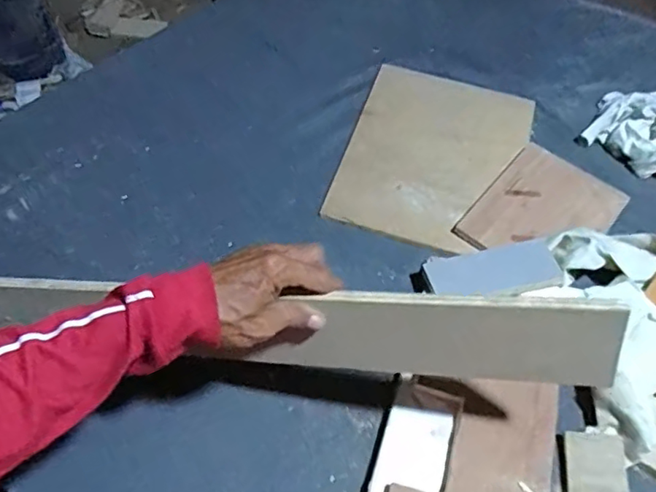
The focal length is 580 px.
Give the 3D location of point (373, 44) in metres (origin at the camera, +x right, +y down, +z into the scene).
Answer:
(0.076, -0.336, 0.972)

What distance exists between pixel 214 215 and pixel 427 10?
22.24 inches

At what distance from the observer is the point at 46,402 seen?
0.389m

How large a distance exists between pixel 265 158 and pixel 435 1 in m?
0.478

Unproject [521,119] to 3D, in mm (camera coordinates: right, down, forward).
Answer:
(276, -181, 846)

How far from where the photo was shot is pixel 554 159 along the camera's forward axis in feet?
2.689

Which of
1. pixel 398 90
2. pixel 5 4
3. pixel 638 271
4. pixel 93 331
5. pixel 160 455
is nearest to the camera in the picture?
pixel 93 331

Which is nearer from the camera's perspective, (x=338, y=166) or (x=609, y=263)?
(x=609, y=263)

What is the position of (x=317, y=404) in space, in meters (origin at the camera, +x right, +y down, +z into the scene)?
(-0.011, 0.168, 0.617)

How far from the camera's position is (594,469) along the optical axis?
577mm

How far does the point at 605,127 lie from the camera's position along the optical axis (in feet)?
2.802

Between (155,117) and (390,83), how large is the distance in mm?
357

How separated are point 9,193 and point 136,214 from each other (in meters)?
0.169

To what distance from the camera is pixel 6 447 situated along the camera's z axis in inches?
15.05

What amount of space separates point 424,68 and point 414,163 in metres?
0.244

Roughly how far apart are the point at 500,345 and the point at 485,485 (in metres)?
0.168

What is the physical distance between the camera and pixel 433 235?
743mm

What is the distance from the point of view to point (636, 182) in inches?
32.77

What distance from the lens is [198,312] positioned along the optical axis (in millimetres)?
413

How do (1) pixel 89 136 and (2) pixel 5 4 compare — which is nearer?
(1) pixel 89 136

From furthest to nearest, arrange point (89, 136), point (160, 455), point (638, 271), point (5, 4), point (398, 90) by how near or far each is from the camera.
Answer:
point (5, 4) → point (398, 90) → point (89, 136) → point (638, 271) → point (160, 455)

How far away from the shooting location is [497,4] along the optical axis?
3.466ft

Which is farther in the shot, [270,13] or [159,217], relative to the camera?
[270,13]
